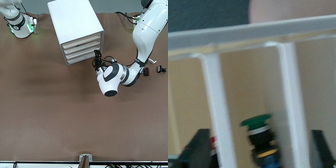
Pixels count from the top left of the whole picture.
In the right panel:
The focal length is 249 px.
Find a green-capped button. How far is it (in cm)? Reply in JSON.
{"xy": [263, 149], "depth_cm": 28.5}
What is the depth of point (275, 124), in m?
0.285
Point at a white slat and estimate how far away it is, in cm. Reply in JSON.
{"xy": [289, 110], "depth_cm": 23.0}
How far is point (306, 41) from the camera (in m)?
0.237
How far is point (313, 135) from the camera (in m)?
0.149
